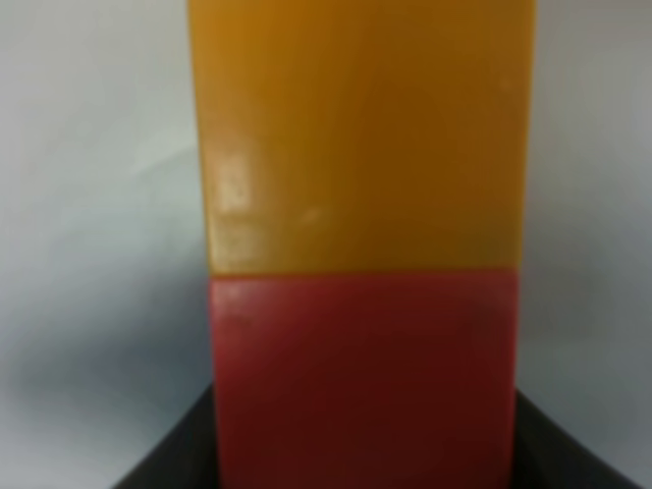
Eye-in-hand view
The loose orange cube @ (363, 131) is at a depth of 0.08 meters.
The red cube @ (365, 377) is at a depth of 0.09 meters.
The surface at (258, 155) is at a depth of 0.08 meters.
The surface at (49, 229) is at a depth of 0.11 meters.
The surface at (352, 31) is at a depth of 0.08 meters.
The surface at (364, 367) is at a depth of 0.08 meters.
